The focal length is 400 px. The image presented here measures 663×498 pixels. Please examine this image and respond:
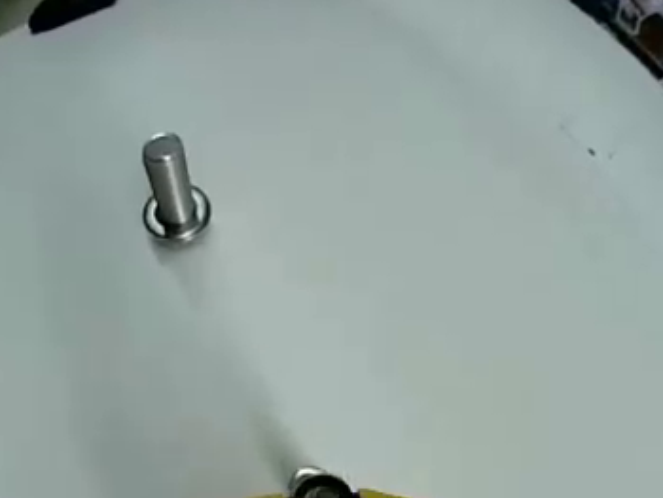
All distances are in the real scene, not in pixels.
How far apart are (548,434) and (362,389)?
0.120 meters

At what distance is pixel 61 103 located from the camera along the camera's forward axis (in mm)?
262

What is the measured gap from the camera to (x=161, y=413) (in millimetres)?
166

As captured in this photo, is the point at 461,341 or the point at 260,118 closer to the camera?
the point at 461,341

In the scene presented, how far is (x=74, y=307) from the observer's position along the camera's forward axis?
183 millimetres

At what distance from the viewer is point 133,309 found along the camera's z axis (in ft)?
0.622

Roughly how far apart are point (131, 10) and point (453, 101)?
352 mm

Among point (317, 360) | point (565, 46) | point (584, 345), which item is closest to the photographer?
point (317, 360)

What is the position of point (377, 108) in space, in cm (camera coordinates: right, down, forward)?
(3.7, -11.1, 30.0)

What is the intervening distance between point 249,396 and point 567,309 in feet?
0.703

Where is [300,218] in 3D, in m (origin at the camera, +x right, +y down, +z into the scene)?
(-0.018, -0.018, 0.234)

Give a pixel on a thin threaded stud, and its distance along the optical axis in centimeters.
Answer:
(311, 483), 11.1 centimeters

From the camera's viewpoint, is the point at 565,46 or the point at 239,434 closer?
the point at 239,434

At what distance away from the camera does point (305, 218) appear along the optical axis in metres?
0.235

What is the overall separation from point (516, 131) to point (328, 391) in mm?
285

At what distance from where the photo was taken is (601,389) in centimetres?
21.5

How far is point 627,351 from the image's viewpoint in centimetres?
23.6

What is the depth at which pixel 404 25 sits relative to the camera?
0.394 meters
